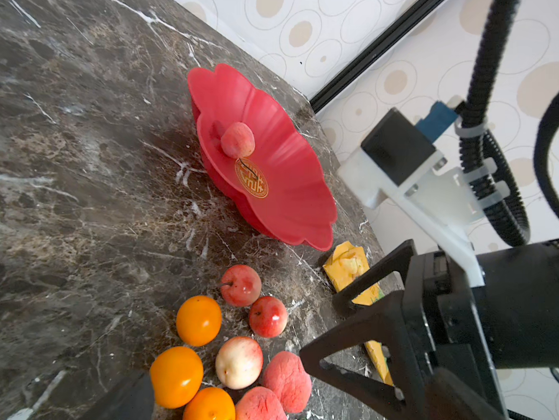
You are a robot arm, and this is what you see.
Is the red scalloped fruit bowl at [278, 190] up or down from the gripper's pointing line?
It's down in the gripper's frame.
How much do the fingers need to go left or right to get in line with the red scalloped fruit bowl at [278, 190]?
Close to 0.5 inches left.
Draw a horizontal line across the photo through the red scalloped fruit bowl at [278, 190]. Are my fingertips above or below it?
The fingertips appear below the red scalloped fruit bowl at [278, 190] in the photo.
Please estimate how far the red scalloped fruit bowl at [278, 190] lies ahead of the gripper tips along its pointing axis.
Something like 13.3 inches.
